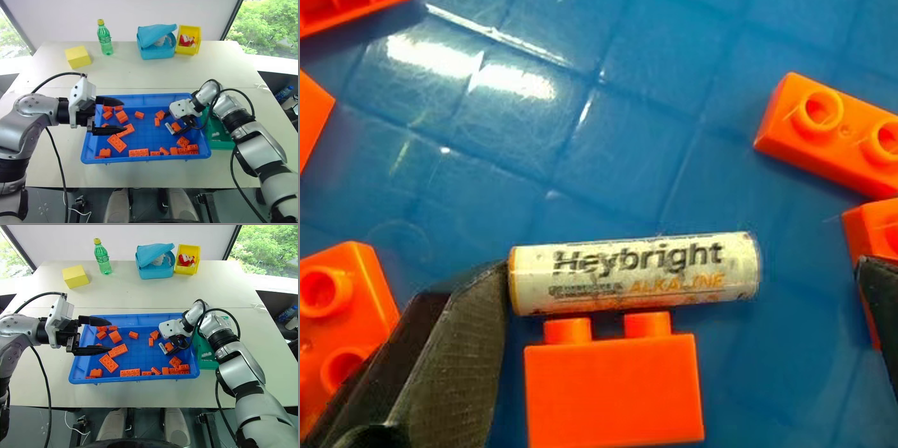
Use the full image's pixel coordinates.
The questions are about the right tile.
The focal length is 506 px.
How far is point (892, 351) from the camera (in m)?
0.09
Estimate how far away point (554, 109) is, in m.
0.11
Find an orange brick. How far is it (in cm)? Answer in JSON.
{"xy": [610, 393], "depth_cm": 9.0}
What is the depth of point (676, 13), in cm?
11.9
